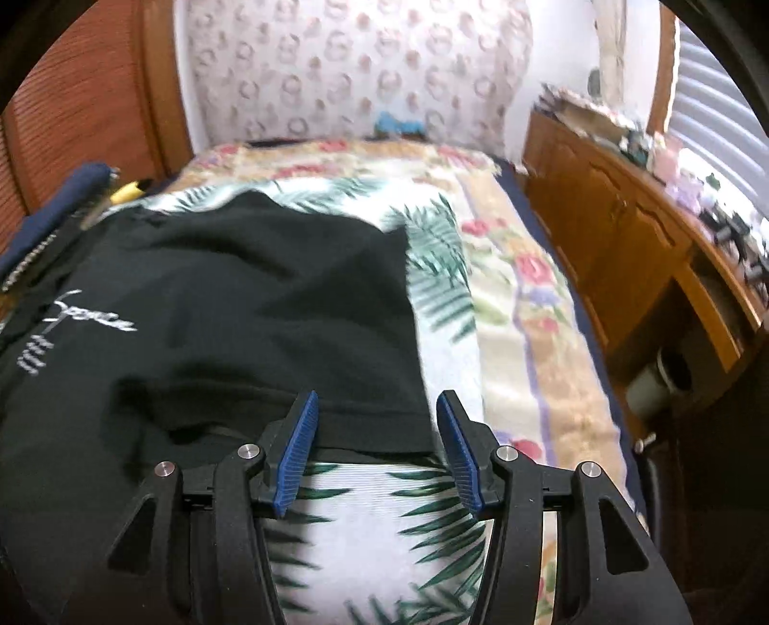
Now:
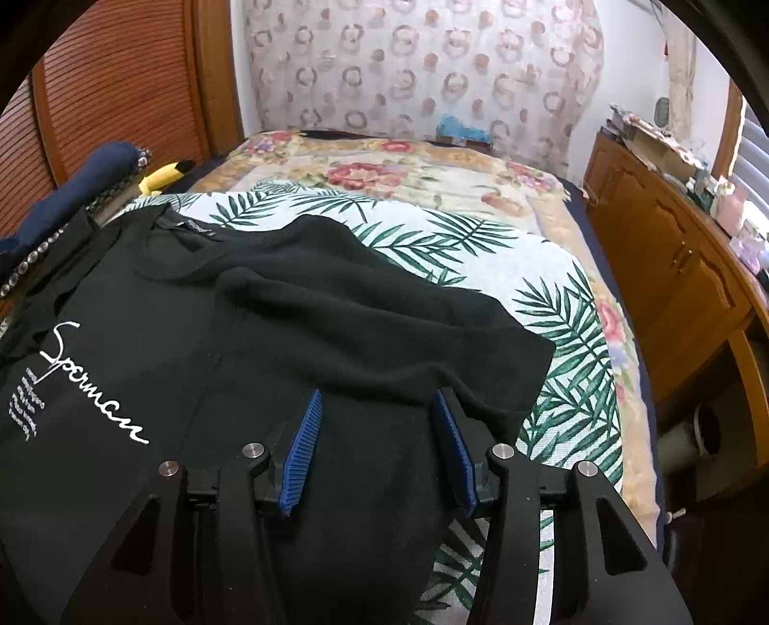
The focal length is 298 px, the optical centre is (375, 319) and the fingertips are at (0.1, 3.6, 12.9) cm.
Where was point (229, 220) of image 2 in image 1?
[188, 207]
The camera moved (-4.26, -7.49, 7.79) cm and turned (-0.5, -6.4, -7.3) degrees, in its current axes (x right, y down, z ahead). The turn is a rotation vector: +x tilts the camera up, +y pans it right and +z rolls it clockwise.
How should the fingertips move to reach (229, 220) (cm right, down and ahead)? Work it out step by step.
Same point in image 1: (188, 207)
Lens distortion: too large to triangulate
Depth by eye ~ 23.2 cm
Right of the camera ~ -13.0 cm
Down from the camera ~ -8.8 cm
From the fingertips = (right, down, depth) - fingertips = (-13.0, -8.8, 23.2) - (0.1, 3.6, 12.9) = (-13.1, -12.4, 10.3) cm
Between the fingers? no
